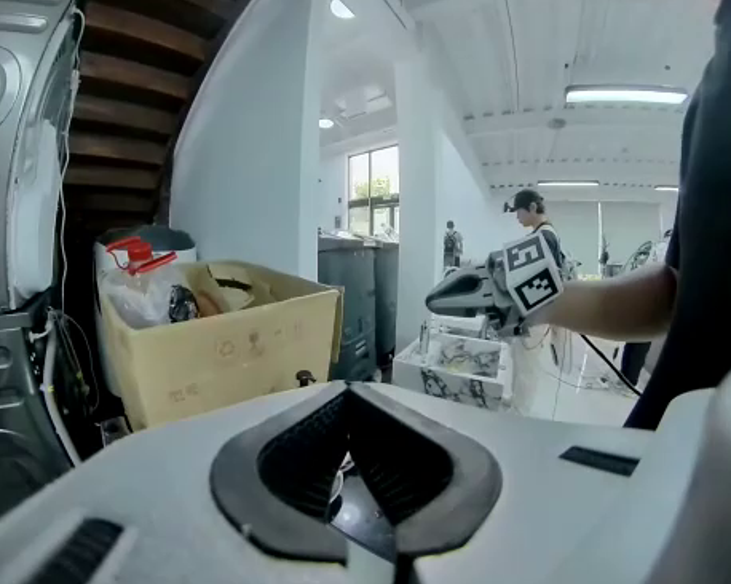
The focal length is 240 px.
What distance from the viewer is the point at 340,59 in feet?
5.857

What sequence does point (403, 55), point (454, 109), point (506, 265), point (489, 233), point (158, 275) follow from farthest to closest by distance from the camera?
point (489, 233)
point (454, 109)
point (403, 55)
point (158, 275)
point (506, 265)

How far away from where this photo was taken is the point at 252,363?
1.556 feet

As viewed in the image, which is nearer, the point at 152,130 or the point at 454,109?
the point at 152,130

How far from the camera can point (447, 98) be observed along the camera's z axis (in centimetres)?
198.0

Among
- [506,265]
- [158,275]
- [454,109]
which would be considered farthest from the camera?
[454,109]

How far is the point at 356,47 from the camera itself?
1.588 m

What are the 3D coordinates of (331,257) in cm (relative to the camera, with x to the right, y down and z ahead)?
(-16.3, -16.3, 112.7)

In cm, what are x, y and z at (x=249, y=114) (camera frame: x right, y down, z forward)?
(-54.5, -84.6, 88.6)

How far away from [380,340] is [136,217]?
227.1 centimetres

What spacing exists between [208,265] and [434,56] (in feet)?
6.998

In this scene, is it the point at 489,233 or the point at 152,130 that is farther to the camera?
the point at 489,233

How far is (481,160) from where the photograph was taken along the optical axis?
13.359 ft

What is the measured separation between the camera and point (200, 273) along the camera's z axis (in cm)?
76.2

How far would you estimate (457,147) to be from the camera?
269.8 cm

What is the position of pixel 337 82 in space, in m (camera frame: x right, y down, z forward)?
(-0.288, -2.473, 2.211)

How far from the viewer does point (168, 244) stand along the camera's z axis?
967mm

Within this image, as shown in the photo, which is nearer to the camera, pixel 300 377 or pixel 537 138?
pixel 300 377

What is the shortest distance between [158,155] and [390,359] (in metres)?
2.284

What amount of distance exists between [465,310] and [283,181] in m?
0.789

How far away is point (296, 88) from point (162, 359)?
3.274 feet

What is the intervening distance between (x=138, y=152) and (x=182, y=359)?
5.827ft

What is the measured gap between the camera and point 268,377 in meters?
0.524
